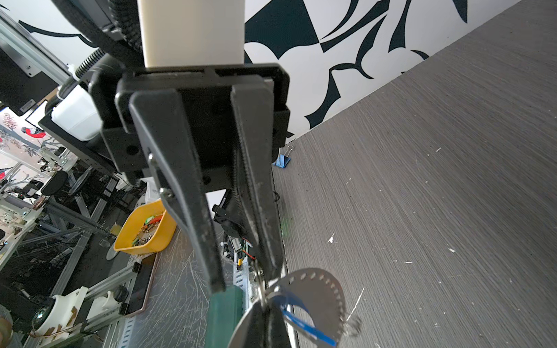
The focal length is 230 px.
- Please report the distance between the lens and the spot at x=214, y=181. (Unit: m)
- 0.144 metres
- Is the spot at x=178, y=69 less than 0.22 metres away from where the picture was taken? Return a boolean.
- true
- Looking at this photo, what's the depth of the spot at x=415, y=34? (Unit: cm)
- 61.6 centimetres
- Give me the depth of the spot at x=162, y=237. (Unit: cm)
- 67.3 centimetres
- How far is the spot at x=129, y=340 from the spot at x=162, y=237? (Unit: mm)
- 249 millimetres
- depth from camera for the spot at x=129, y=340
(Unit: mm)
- 542 millimetres
